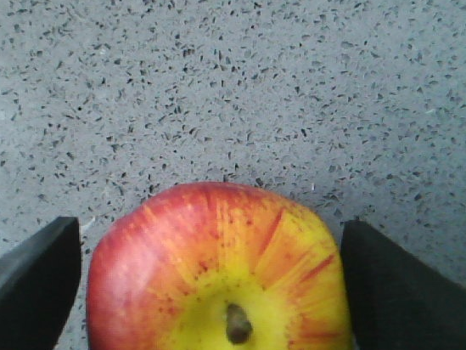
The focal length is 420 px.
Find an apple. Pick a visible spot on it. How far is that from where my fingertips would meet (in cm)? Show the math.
Where the fingertips would meet: at (213, 248), depth ~ 12.0 cm
Apple: at (221, 272), depth ~ 8.8 cm
Forward = object depth - fingertip depth = 8.8 - 12.0 = -3.2 cm
Right of the fingertips ~ 0.2 cm
Down from the fingertips ~ -0.3 cm
Total distance = sqrt(forward**2 + right**2 + down**2) = sqrt((-3.2)**2 + 0.2**2 + (-0.3)**2) = 3.2 cm
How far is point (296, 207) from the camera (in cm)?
10.0
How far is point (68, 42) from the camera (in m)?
0.153
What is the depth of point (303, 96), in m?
0.159
